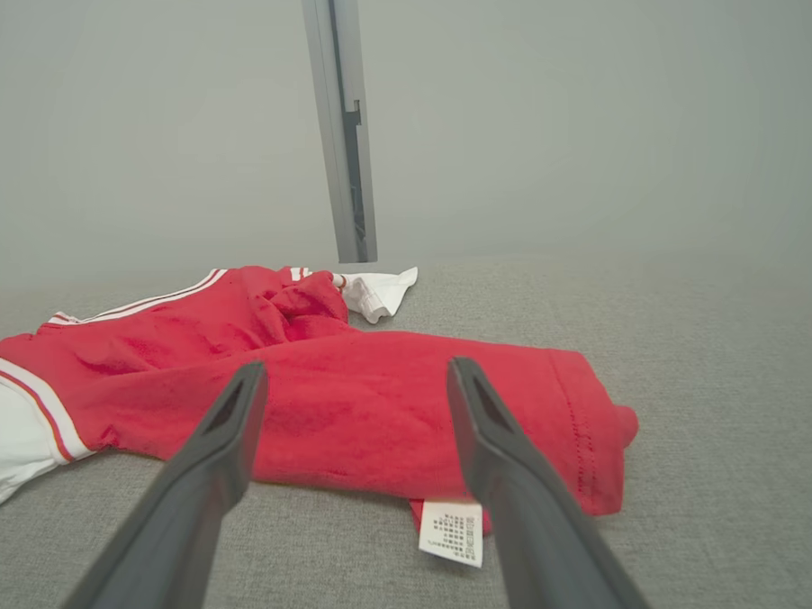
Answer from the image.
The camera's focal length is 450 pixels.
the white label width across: 1 inch.
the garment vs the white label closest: The white label.
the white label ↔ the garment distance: 4 inches.
